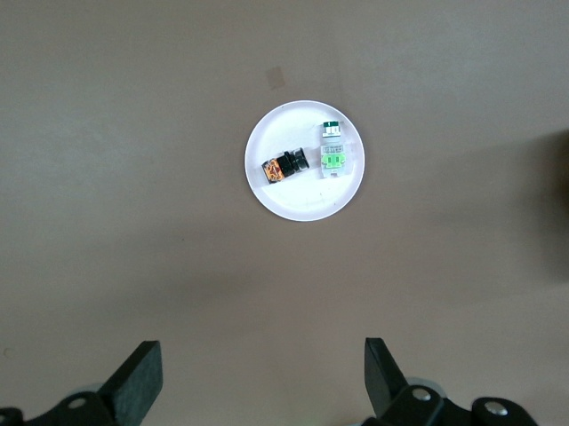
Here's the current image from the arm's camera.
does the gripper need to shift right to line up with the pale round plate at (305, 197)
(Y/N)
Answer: Y
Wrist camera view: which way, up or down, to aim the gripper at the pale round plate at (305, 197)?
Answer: Up
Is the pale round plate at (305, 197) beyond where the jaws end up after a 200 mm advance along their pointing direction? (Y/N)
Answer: Y
